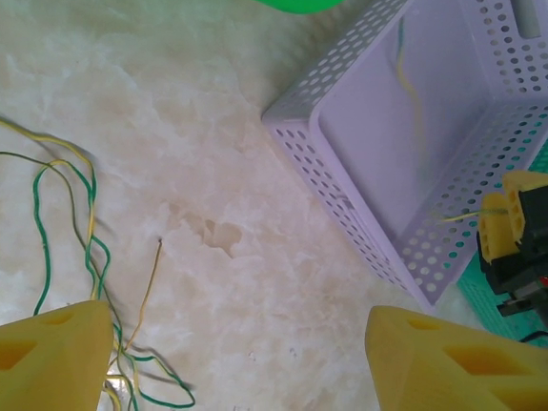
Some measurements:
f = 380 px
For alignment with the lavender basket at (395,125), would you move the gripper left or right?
right

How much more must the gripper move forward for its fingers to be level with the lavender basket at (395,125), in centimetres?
33.6 cm

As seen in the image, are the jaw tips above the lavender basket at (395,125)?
no

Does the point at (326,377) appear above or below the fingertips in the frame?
below

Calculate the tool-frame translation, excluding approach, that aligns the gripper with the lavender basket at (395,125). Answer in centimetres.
right: 17.4 cm / down: 5.1 cm

